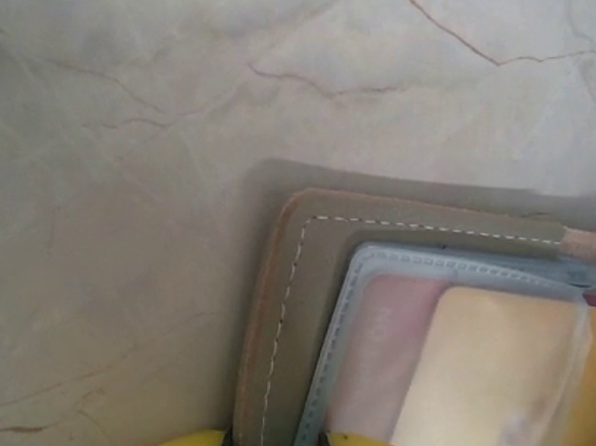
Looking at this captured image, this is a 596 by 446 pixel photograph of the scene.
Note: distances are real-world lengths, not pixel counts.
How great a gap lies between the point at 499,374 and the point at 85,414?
0.068 m

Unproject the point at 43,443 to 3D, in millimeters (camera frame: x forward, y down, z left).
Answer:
(75, 30, 34)

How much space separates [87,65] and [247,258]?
3.4cm

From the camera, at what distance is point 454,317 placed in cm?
9.4

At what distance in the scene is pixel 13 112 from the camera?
61 millimetres

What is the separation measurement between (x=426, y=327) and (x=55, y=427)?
2.25 inches

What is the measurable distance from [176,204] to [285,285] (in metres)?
0.020

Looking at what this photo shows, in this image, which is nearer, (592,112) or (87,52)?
(87,52)

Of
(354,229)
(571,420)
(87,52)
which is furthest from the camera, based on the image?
(571,420)

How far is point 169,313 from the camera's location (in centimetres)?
7.9

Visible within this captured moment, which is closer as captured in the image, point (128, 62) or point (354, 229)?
point (128, 62)

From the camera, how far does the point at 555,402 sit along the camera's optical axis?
0.105m

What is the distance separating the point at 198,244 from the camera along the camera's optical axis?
0.078 meters

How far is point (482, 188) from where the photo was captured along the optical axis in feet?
0.340

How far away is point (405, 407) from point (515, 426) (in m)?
0.024

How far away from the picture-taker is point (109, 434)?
0.080 m

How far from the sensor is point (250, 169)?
0.078 meters

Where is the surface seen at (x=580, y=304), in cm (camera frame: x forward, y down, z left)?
(10.3, 1.4, -5.0)

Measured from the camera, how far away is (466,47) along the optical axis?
0.092 metres

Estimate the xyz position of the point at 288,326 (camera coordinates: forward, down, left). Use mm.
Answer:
(85, 15, 1)

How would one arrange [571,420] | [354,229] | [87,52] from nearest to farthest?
1. [87,52]
2. [354,229]
3. [571,420]

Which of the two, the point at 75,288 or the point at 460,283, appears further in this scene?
the point at 460,283

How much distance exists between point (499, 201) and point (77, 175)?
75 millimetres
